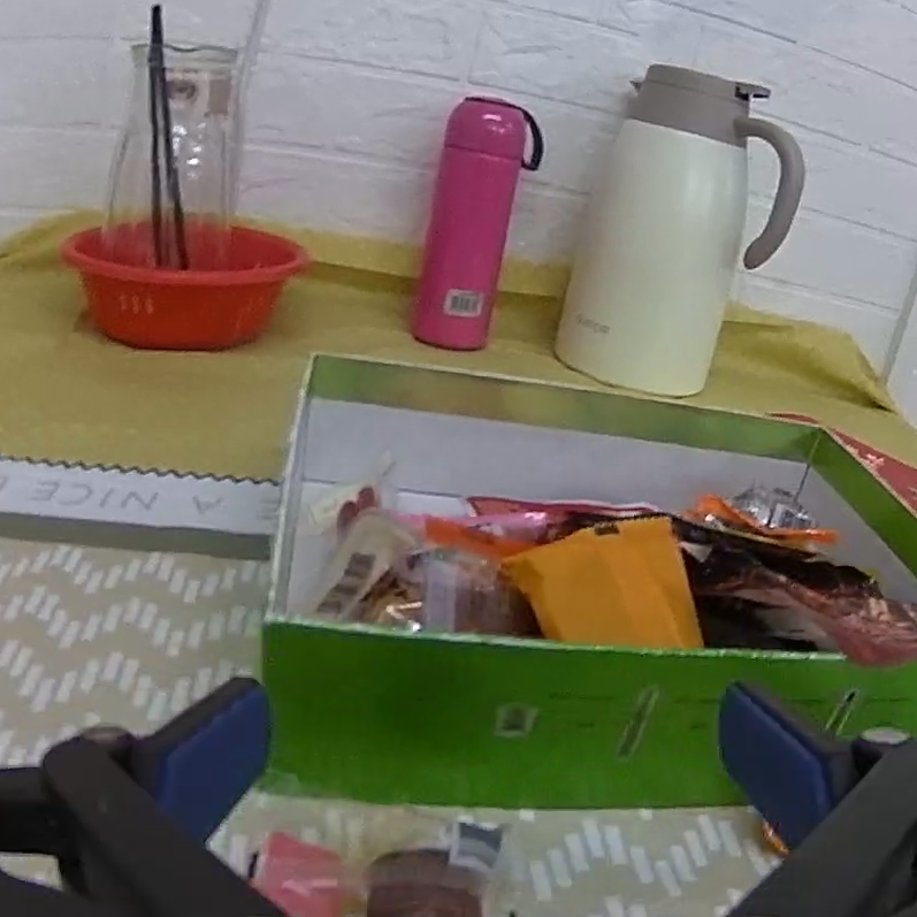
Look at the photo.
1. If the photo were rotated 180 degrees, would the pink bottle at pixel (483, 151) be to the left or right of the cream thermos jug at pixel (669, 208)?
Right
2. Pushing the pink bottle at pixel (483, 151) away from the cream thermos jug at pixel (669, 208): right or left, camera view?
Left
